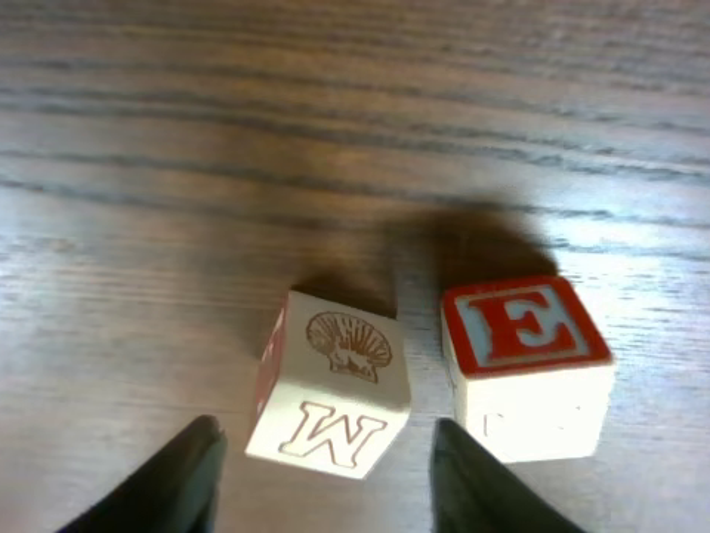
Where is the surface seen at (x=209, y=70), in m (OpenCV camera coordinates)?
(-0.028, -0.037, 0.089)

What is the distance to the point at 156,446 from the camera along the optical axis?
159 mm

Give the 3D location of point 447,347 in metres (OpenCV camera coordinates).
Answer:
(0.022, 0.019, 0.118)

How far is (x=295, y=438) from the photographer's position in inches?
3.74

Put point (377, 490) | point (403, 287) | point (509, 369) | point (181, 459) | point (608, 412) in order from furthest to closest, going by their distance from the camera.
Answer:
point (377, 490)
point (608, 412)
point (403, 287)
point (509, 369)
point (181, 459)

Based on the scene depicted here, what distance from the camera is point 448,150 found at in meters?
0.100

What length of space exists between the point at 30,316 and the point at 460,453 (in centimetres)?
11.5

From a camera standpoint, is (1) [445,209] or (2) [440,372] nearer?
(1) [445,209]

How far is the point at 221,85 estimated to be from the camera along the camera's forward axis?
3.56 inches

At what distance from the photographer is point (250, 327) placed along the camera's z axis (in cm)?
12.7

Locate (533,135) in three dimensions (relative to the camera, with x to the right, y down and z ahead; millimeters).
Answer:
(36, -26, 99)

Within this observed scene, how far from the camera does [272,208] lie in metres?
0.107

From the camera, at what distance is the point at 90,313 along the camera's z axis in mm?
123

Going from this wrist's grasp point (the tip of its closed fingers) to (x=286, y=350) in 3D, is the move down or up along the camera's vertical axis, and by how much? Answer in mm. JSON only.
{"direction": "up", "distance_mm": 18}

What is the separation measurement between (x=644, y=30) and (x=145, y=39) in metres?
0.090

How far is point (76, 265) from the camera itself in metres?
0.114

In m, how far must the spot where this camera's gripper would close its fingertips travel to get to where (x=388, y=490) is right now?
0.096

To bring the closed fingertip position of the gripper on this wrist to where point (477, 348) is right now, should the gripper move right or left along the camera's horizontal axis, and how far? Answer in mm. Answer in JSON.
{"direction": "right", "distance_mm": 32}

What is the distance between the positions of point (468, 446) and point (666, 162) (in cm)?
7.3

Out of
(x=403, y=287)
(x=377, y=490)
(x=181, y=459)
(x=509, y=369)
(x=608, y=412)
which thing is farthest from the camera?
(x=377, y=490)

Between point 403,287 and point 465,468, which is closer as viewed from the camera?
point 465,468

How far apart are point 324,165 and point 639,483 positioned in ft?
0.537

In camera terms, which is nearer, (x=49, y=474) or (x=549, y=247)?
(x=549, y=247)

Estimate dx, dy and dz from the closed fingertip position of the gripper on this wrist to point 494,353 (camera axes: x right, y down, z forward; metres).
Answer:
(0.036, -0.016, 0.008)

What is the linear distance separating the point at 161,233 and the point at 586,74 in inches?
3.71

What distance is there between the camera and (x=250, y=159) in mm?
99

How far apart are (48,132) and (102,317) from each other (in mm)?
51
